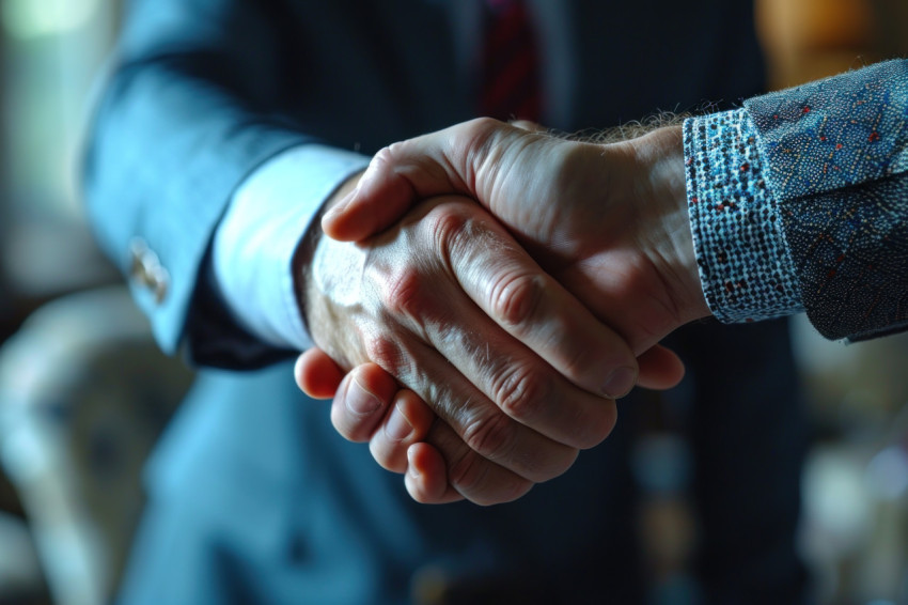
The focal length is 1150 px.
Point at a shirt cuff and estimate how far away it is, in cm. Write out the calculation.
Pixel: (735, 222)
Edges: (711, 115), (758, 319)
Size in pixels = sqrt((758 - 711)^2 + (319 - 115)^2) = 209 px
Actual size: about 7.5 cm
Depth = focal length * actual size / size in pixels = 1150 * 7.5 / 209 = 41.3 cm
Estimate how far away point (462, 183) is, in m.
0.453
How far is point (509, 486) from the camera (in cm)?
45.3
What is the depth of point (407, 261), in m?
0.442
